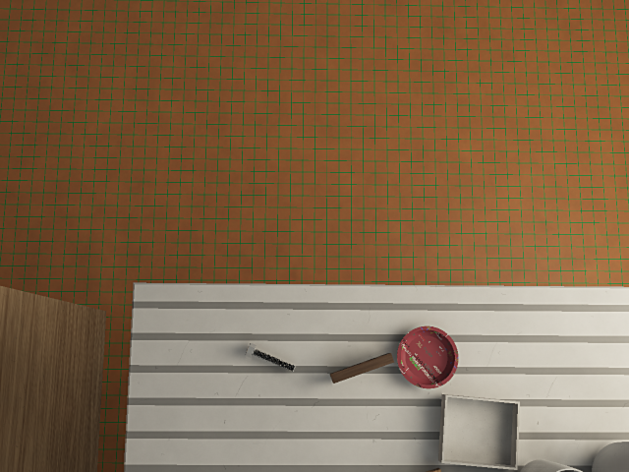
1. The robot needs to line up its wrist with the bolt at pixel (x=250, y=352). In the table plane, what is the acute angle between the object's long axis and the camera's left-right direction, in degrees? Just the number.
23
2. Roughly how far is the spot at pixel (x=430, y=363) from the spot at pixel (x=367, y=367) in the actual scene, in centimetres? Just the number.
7.4
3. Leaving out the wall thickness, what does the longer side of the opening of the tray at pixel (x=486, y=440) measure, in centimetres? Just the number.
7.4
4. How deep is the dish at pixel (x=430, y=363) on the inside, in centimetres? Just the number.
0.8
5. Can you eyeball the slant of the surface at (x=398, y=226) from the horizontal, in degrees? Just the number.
0
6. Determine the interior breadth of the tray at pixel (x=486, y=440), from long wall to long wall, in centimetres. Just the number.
6.5
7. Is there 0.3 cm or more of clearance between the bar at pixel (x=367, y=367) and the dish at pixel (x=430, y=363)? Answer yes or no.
Yes.
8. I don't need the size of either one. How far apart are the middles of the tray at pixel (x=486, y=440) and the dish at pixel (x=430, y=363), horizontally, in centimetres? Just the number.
9.3
